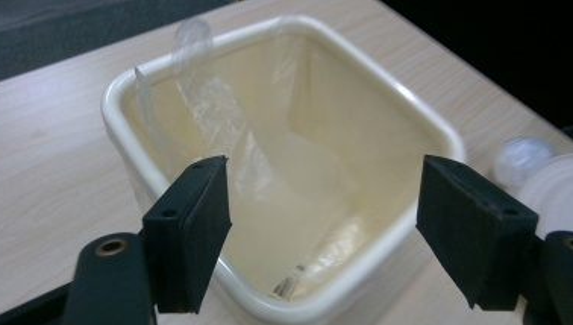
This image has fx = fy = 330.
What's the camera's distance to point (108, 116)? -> 0.162 m.
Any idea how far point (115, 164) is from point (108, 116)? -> 0.174 m.
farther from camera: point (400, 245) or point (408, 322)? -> Point (408, 322).
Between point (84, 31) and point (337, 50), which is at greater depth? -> Point (84, 31).
